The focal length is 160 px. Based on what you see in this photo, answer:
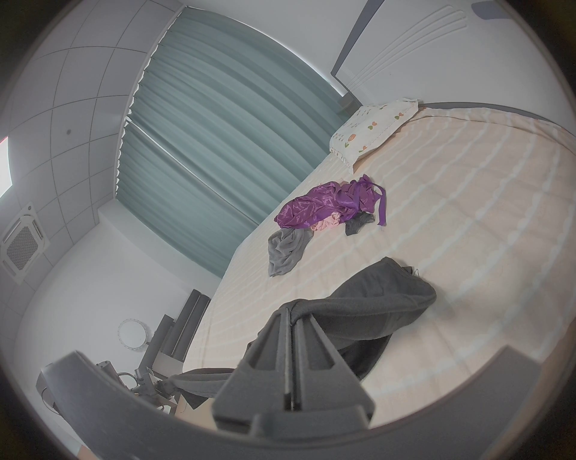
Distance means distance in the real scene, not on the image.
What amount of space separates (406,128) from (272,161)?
1298 millimetres

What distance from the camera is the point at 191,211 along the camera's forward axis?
202.1cm

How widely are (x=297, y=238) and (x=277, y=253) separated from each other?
93mm

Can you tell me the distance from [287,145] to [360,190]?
1258 mm

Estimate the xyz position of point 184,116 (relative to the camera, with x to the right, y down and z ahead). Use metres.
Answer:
(-1.147, -1.271, 1.287)

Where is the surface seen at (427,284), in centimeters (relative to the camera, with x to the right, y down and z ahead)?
(19.6, 7.7, 16.5)

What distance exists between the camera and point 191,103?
121.2cm

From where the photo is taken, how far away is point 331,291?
0.349 meters

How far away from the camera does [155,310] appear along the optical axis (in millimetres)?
1931

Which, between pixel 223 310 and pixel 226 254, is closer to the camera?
pixel 223 310

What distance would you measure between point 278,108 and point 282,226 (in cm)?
132.1

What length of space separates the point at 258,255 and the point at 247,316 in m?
0.441

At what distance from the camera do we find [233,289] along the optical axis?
963mm

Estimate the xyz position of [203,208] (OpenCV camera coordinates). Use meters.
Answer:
(-1.165, -0.298, 1.972)

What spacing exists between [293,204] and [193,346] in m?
1.224

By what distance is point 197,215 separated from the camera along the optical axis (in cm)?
205.1

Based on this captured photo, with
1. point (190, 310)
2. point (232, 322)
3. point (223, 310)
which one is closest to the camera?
point (232, 322)

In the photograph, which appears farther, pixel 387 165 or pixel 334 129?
pixel 334 129

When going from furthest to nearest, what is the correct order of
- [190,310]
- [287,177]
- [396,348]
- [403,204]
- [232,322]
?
1. [190,310]
2. [287,177]
3. [232,322]
4. [403,204]
5. [396,348]

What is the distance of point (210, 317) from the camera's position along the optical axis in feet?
3.171

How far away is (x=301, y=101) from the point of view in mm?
1198

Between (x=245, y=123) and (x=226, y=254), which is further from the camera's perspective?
(x=226, y=254)

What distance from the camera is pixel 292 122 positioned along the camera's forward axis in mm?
1317
